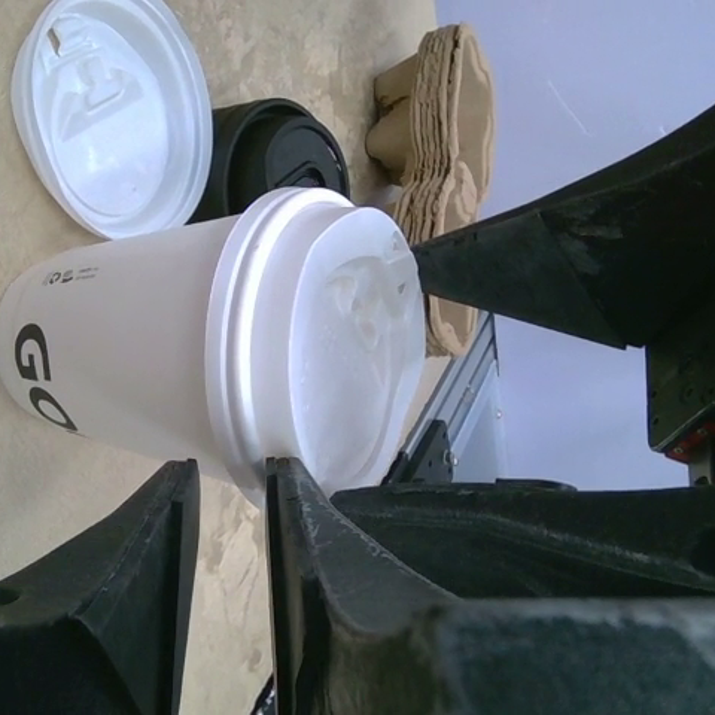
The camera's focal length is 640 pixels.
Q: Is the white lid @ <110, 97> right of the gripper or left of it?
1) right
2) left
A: 2) left
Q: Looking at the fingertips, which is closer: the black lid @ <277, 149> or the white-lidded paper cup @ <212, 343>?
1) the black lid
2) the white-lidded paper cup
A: 2) the white-lidded paper cup
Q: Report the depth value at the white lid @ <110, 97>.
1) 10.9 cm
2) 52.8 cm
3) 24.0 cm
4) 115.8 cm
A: 3) 24.0 cm
